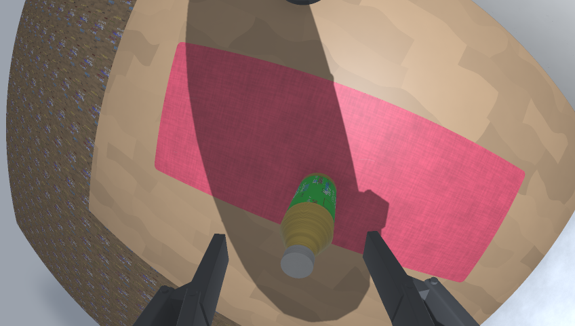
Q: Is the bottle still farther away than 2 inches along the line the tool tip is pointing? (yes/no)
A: yes
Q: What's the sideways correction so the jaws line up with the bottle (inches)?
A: right: 0.6 inches
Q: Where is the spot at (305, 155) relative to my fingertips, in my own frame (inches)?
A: right: 1.1 inches, up: 0.0 inches and forward: 9.2 inches
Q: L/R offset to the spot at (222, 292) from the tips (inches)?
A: left: 5.9 inches
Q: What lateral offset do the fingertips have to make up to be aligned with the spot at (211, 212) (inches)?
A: left: 5.7 inches
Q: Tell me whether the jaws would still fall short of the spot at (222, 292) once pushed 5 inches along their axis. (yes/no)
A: yes
